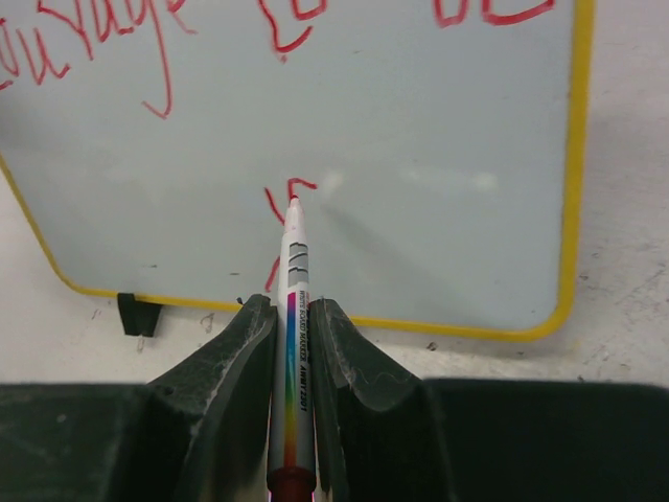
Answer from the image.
### Say whether the spot at pixel (232, 141) sits closer to the lens than the spot at pixel (348, 85) does.
nope

### From the camera's point of view, is the spot at pixel (252, 142) more than 10 cm away?
yep

### Any idea how far the spot at pixel (270, 256) is from the spot at pixel (232, 141)? [cm] Use a full sentence.
As the crow flies, the spot at pixel (270, 256) to the spot at pixel (232, 141) is 6.5 cm.

### Which is at less depth: the spot at pixel (270, 256) or the spot at pixel (323, 359)? Use a full sentence.
From the camera's viewpoint, the closer of the spot at pixel (270, 256) and the spot at pixel (323, 359) is the spot at pixel (323, 359).

### Please identify which of the spot at pixel (157, 65) and the spot at pixel (369, 55) is nearest the camera. Use a full sentence.
Between the spot at pixel (157, 65) and the spot at pixel (369, 55), the one more in the foreground is the spot at pixel (369, 55).

### How far would I have to move to get from the spot at pixel (323, 359) to the spot at pixel (348, 85) in a straight line? [cm] Use a full sentence.
The segment joining the spot at pixel (323, 359) and the spot at pixel (348, 85) has a length of 12.9 cm.

### Please estimate how far the spot at pixel (252, 142) lies from the spot at pixel (157, 65). [cm] Use a full sentence.
The estimated distance from the spot at pixel (157, 65) to the spot at pixel (252, 142) is 6.2 cm.

